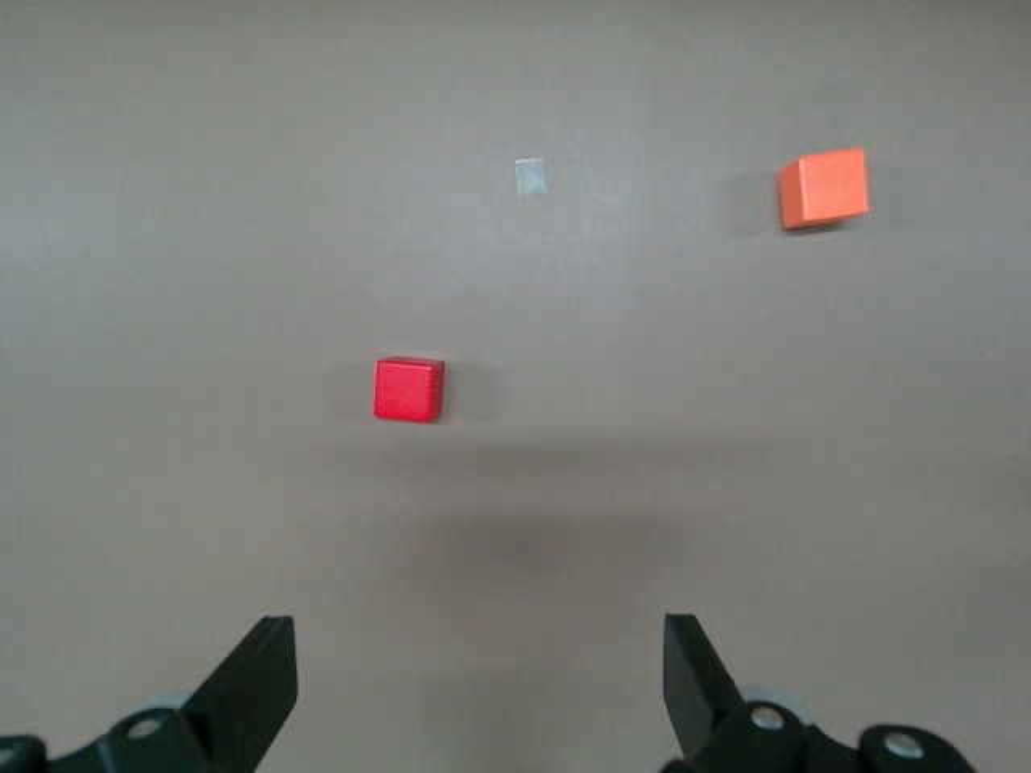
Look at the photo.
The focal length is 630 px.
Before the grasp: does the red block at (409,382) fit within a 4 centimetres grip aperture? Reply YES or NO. NO
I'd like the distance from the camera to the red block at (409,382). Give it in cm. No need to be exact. ~51 centimetres
